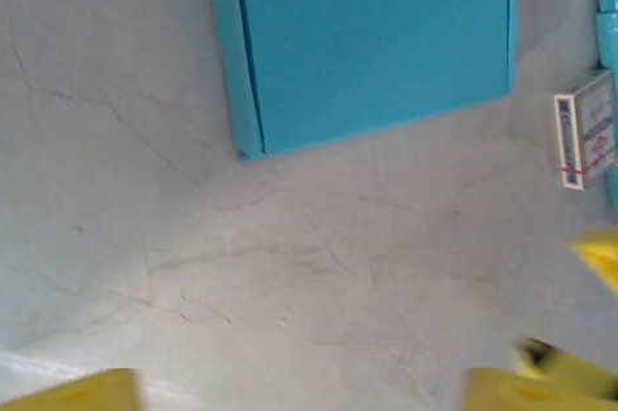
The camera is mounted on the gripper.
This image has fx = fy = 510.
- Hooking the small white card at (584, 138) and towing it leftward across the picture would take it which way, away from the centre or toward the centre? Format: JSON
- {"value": "toward the centre"}
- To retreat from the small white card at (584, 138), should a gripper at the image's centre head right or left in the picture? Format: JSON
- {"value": "left"}
